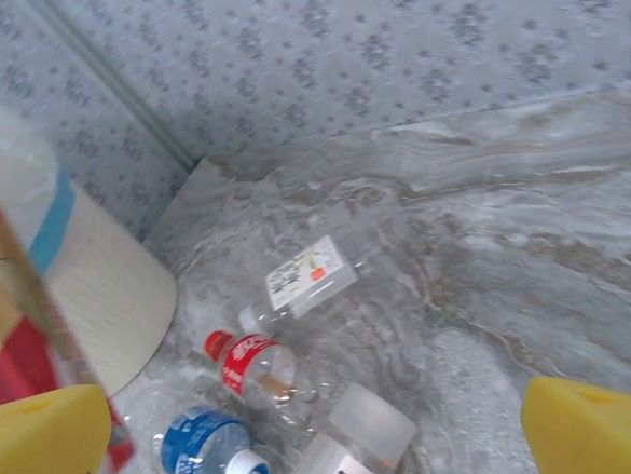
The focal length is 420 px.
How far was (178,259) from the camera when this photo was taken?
2.134ft

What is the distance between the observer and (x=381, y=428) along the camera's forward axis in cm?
28.7

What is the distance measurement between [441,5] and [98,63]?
1.941 ft

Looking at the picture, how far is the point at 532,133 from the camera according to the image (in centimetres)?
45.2

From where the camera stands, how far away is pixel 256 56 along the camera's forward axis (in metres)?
0.612

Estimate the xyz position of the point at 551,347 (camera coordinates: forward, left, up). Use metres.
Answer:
(0.310, -0.175, -0.082)

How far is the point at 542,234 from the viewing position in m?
0.372

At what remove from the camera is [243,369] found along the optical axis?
14.21 inches

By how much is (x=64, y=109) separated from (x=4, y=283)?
65.7cm

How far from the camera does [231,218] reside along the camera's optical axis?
64.6 centimetres

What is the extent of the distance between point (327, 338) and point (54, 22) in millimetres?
683

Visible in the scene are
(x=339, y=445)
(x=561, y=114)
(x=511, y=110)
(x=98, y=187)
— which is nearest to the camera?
(x=339, y=445)

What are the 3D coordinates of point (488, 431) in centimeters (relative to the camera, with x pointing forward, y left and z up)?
(29.6, -12.2, -13.8)

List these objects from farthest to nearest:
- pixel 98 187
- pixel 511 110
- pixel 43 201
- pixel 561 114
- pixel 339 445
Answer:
pixel 98 187 > pixel 511 110 > pixel 561 114 > pixel 43 201 > pixel 339 445

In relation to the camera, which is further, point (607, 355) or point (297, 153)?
point (297, 153)

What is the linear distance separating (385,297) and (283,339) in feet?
0.387

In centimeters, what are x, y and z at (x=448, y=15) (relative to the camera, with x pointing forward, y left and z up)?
(46.4, -14.6, 24.3)

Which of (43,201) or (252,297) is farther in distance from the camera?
(252,297)

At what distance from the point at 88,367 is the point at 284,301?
0.765 feet

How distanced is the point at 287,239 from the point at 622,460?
489 mm

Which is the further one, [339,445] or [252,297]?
[252,297]

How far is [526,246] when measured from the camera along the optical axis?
372mm

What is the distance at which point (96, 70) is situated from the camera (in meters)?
0.742
